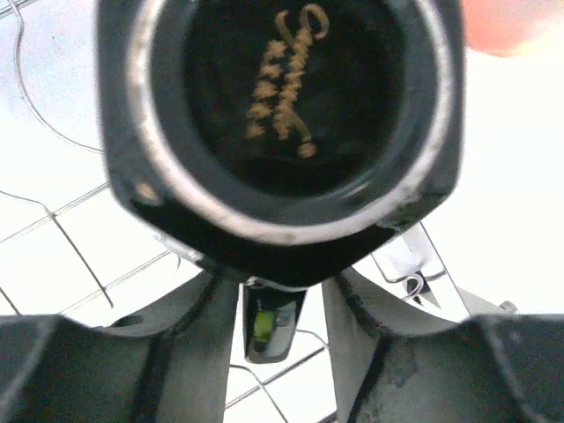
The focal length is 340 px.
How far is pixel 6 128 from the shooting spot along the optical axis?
192 mm

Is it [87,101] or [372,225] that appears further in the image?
[87,101]

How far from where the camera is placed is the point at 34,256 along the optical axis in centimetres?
18.3

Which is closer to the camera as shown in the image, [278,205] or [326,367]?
[278,205]

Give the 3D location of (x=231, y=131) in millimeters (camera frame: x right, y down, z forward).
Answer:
(-10, -16, 66)

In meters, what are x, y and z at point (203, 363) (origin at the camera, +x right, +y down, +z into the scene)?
(-0.018, 0.034, 0.077)

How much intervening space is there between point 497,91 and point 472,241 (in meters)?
0.101

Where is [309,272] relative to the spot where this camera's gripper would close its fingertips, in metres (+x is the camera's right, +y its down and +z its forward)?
(0.007, -0.006, -0.079)

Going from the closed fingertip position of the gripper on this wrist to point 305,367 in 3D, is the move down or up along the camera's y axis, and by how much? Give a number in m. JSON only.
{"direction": "down", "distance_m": 0.065}

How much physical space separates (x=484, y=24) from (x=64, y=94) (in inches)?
9.59

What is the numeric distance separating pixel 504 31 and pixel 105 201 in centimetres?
24.1

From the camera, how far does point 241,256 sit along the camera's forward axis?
0.214 ft

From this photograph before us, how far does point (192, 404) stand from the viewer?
73 millimetres

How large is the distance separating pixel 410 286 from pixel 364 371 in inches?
6.89

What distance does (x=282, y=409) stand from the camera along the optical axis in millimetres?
183

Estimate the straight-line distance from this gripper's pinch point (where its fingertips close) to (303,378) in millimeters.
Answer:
80

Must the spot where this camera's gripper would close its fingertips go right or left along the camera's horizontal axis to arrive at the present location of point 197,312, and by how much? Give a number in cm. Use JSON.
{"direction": "left", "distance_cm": 1.8}

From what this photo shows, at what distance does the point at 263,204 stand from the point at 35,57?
20.2cm

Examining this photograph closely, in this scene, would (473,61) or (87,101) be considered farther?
(473,61)

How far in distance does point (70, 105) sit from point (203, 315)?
17.7cm

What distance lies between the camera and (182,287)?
0.099m

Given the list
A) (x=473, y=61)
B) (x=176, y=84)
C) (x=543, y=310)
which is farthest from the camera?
(x=543, y=310)

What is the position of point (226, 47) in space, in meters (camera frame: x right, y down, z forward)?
(-0.011, -0.030, 0.063)

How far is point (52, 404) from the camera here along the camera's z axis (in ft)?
0.109

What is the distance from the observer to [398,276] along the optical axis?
22.7 centimetres

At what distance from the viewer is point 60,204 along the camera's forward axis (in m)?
0.189

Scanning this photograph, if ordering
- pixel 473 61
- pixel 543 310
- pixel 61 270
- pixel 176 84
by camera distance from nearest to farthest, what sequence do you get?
pixel 176 84 → pixel 61 270 → pixel 473 61 → pixel 543 310
